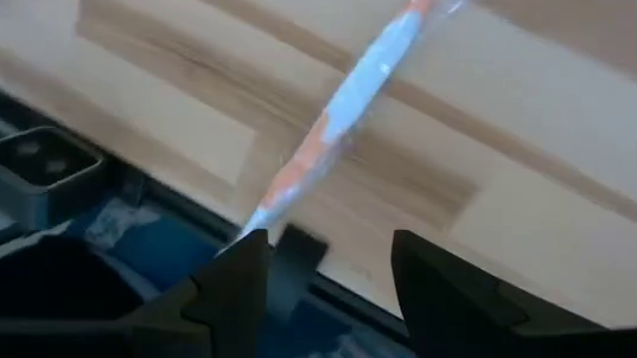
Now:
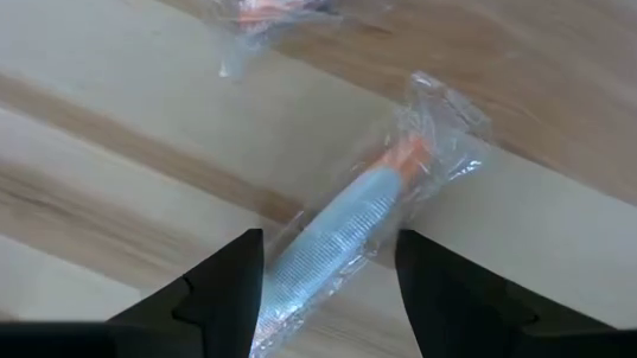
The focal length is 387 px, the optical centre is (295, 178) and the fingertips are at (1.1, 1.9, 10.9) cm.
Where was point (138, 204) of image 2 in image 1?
[263, 64]
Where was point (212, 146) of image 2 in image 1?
[317, 14]
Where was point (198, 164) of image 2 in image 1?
[304, 32]
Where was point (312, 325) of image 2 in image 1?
[351, 154]
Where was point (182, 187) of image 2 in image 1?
[291, 50]
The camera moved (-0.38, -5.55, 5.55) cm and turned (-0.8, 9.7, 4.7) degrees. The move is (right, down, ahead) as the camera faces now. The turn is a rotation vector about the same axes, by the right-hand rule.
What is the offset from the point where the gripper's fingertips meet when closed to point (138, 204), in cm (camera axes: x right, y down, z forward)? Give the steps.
Same point in image 1: (263, 64)
Lens distortion: small
With the camera's turn undone = (263, 64) rotated by (0.8, -9.7, -4.7) degrees = (185, 60)
Disparity in y = 60 - 204 = -144 px
Pixels from centre = 60 - 178 = -118 px
Depth = (focal length * move down - pixels from centre * move ahead) / disparity = (387 * (-5.55) - (-118) * 5.55) / (-144) = (-2147.85 - (-654.9)) / (-144) = -1492.95 / (-144) = 10.4 cm
Right of the camera = (x - centre x) * depth / focal length = (138 - 295) * 10.4 / 387 = -4.2 cm
Down from the camera = (y - centre y) * depth / focal length = (204 - 178) * 10.4 / 387 = 0.7 cm
From the fingertips = (right, down, depth) - fingertips = (-4.2, 0.7, 10.4) - (1.1, 1.9, 10.9) = (-5.3, -1.2, -0.5) cm
Would closing now pinch that exact spot? no
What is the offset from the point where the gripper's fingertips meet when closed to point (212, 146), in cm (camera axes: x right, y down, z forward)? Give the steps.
Same point in image 1: (317, 14)
Lens distortion: small
With the camera's turn undone = (317, 14) rotated by (0.8, -9.7, -4.7) degrees = (237, 8)
Disparity in y = 8 - 146 = -138 px
Pixels from centre = 8 - 178 = -170 px
Depth = (focal length * move down - pixels from centre * move ahead) / disparity = (387 * (-5.55) - (-170) * 5.55) / (-138) = (-2147.85 - (-943.5)) / (-138) = -1204.35 / (-138) = 8.7 cm
Right of the camera = (x - centre x) * depth / focal length = (212 - 295) * 8.7 / 387 = -1.9 cm
Down from the camera = (y - centre y) * depth / focal length = (146 - 178) * 8.7 / 387 = -0.7 cm
From the fingertips = (right, down, depth) - fingertips = (-1.9, -0.7, 8.7) - (1.1, 1.9, 10.9) = (-3.0, -2.6, -2.2) cm
Would closing now pinch that exact spot? no
